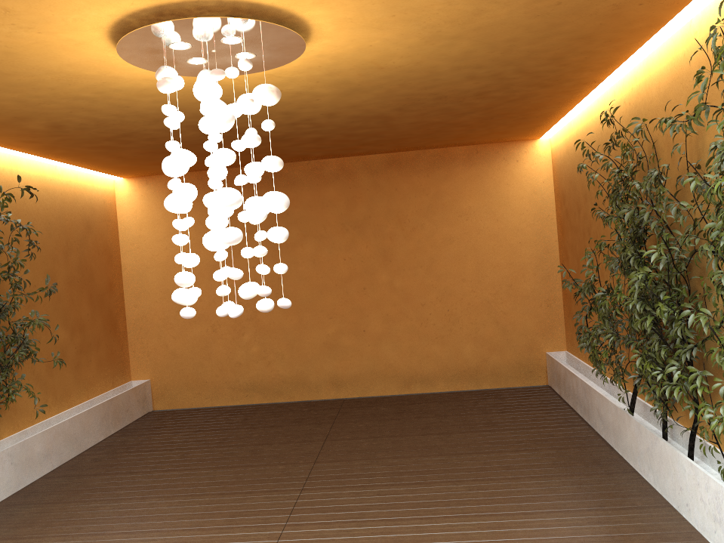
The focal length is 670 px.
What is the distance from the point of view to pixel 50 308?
686cm

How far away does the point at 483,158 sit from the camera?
8.20 m

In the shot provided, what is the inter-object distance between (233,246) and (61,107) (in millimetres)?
3793

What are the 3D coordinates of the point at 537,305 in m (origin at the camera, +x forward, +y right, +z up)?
(8.20, 2.15, -0.41)

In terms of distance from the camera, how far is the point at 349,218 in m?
8.35

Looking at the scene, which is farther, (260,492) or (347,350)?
(347,350)

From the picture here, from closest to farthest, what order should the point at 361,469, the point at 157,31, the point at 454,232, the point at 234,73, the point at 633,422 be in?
the point at 157,31, the point at 234,73, the point at 633,422, the point at 361,469, the point at 454,232

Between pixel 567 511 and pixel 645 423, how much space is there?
1.39 m

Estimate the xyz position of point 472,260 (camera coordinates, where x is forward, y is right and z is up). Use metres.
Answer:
(8.24, 1.36, 0.13)

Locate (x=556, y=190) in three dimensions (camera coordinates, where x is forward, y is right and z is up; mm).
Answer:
(7996, 2325, 965)

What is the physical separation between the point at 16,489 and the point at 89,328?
231 cm

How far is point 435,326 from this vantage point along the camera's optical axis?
8.30 meters

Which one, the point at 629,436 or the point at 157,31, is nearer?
the point at 157,31

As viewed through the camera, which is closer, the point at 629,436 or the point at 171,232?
the point at 629,436

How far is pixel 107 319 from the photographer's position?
8087 millimetres

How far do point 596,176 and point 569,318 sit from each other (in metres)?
2.88

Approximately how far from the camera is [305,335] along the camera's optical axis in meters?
8.43

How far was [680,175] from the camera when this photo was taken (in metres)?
4.04

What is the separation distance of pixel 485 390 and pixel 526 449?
96.2 inches

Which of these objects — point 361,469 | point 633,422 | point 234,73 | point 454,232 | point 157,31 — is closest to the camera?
point 157,31

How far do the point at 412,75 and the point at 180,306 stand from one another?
5000 mm

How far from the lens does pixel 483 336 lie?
325 inches

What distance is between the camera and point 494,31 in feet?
12.8
